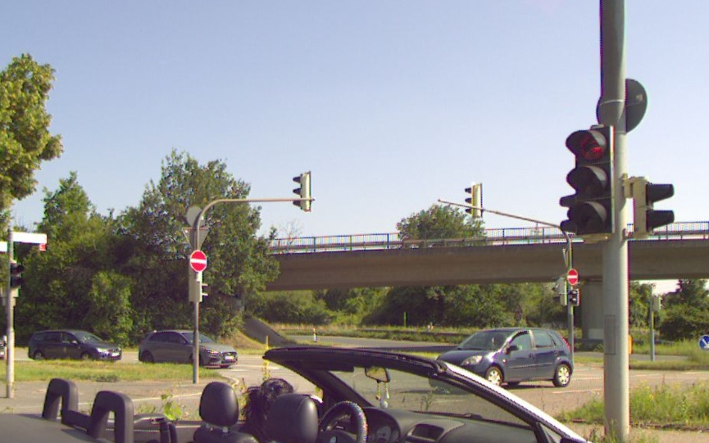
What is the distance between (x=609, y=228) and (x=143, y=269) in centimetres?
4069

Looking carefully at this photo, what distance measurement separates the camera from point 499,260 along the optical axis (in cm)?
5841

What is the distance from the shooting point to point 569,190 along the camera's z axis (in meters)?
9.36

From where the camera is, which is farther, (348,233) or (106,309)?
(348,233)

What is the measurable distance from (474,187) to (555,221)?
21756mm

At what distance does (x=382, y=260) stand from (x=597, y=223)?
4945 centimetres

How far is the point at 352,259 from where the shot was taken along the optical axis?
58818mm

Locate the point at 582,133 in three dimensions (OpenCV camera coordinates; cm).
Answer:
(240, -90, 939)

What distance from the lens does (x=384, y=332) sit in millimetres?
73351

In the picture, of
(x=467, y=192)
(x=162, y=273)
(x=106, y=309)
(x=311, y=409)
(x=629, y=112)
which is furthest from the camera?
(x=162, y=273)

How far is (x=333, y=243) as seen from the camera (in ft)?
182

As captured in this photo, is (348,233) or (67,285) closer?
(67,285)

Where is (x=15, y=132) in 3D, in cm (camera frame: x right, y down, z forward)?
(-900, -234, 2063)

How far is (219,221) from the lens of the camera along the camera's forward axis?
46705 mm

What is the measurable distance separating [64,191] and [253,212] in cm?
1323

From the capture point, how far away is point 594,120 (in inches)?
366

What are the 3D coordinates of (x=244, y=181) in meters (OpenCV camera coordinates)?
(-7.02, -2.42, 50.81)

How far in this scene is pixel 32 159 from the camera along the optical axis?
20.4 metres

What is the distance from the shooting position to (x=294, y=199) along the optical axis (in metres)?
25.9

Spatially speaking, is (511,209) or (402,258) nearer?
(511,209)

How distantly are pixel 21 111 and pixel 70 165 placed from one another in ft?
114

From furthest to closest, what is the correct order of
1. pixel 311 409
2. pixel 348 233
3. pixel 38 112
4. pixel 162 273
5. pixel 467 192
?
pixel 348 233 > pixel 162 273 > pixel 467 192 > pixel 38 112 > pixel 311 409

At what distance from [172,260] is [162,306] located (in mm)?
3304
